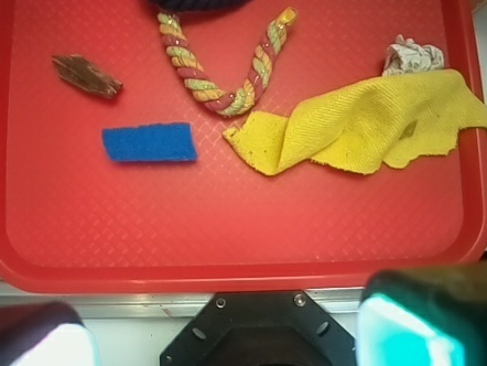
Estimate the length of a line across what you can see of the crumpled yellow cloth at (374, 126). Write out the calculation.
Actual span ~ 19.4 cm
Edge pixels: (248, 163), (475, 97)
Span in the image = sqrt((475 - 248)**2 + (163 - 97)**2) = 236 px
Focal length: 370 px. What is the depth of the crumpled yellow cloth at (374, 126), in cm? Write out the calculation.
Distance = focal length * actual span / span in the image = 370 * 19.4 / 236 = 30.4 cm
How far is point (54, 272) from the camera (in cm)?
27.8
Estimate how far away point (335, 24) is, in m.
0.300
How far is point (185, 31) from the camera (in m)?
0.297
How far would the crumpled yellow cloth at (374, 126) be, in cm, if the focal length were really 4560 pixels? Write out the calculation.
Distance = focal length * actual span / span in the image = 4560 * 19.4 / 236 = 374.8 cm
